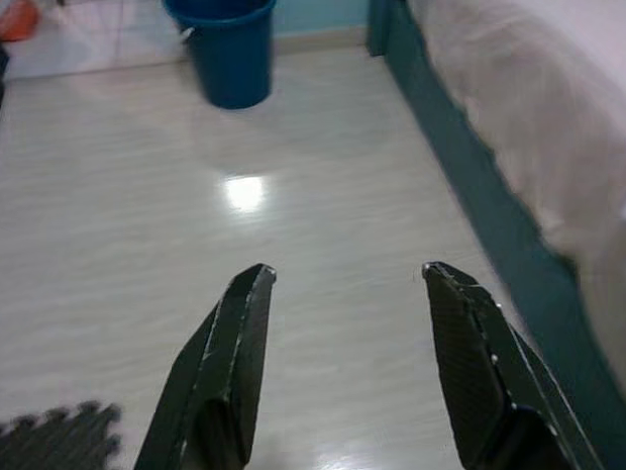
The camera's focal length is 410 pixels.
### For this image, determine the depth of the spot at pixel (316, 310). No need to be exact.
about 84 cm

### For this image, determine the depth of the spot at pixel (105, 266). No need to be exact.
about 90 cm

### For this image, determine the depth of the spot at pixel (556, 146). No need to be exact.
about 65 cm

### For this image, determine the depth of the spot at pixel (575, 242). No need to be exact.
about 65 cm

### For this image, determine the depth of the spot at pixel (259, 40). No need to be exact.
about 105 cm

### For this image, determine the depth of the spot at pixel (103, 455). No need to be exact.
about 70 cm

